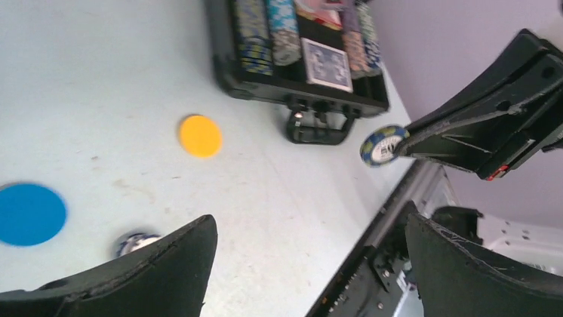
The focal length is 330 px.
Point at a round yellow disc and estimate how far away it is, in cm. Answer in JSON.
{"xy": [200, 135], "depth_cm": 37.5}
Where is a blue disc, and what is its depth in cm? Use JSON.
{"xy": [29, 207], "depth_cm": 25.8}
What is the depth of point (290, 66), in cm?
44.7
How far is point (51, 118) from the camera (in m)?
0.281
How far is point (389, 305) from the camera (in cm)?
55.8
